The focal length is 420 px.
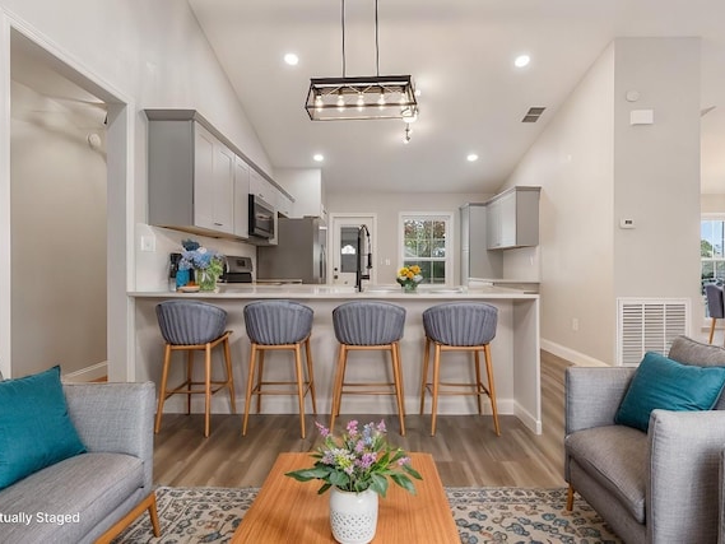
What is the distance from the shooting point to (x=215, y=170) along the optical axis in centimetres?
360

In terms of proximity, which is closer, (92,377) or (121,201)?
(121,201)

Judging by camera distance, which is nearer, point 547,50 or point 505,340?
point 505,340

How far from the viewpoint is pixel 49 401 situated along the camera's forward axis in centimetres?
148

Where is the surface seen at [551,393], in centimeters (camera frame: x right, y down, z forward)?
(165, 106, 364)

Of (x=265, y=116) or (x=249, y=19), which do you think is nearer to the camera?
(x=249, y=19)

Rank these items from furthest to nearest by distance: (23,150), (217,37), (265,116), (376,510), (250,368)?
(265,116) → (217,37) → (23,150) → (250,368) → (376,510)

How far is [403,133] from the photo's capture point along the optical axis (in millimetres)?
5912

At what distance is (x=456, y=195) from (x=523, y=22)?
418cm

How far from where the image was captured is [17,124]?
3.49m

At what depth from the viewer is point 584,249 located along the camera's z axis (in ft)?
15.0

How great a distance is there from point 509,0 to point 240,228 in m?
3.24

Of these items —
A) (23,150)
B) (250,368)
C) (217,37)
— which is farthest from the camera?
(217,37)

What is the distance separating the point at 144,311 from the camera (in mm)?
3091

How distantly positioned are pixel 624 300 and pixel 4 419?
4511mm

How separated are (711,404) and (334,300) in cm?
221

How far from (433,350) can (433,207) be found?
5322 mm

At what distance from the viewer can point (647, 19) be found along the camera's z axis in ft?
12.3

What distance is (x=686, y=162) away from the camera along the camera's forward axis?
396 centimetres

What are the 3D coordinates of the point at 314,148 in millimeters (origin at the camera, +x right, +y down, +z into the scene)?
(-716, -1836, 6266)

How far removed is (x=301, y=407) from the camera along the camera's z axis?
273 centimetres

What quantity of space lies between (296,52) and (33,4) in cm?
263

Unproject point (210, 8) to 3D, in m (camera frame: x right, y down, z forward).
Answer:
(-1.38, -2.40, 3.86)
